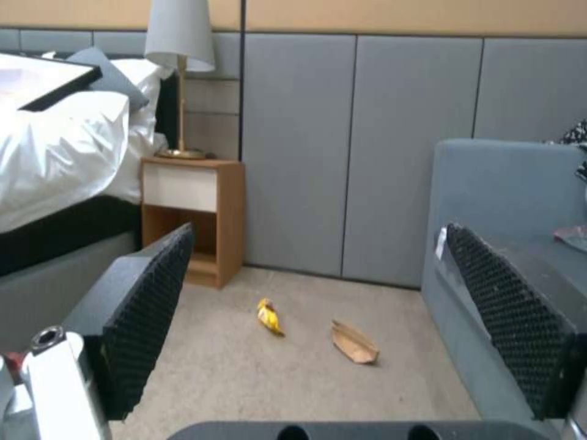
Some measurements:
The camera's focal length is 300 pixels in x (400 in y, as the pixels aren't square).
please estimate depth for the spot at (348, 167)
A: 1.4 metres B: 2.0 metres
A
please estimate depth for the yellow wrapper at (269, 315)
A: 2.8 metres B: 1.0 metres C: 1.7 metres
B
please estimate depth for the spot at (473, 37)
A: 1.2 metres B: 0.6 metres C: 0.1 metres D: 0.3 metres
A
